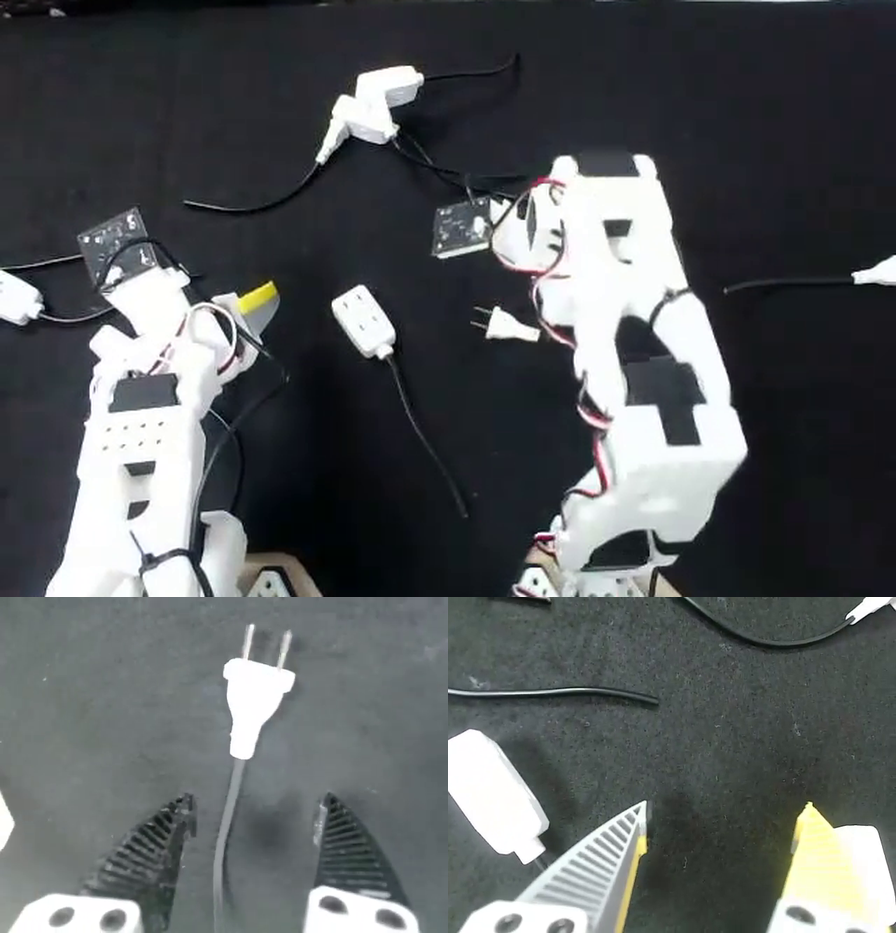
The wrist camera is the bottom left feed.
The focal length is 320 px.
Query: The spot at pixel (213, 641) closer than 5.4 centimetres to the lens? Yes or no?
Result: No.
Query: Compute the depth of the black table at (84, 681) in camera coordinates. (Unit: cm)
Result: 13.8 centimetres from the camera.
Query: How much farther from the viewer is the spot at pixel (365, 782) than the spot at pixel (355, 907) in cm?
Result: 6.8 centimetres behind.
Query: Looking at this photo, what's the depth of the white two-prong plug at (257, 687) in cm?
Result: Maybe 12.5 centimetres.
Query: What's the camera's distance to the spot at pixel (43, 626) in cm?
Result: About 13.0 centimetres.
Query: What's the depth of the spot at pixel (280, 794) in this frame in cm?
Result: Maybe 15.1 centimetres.
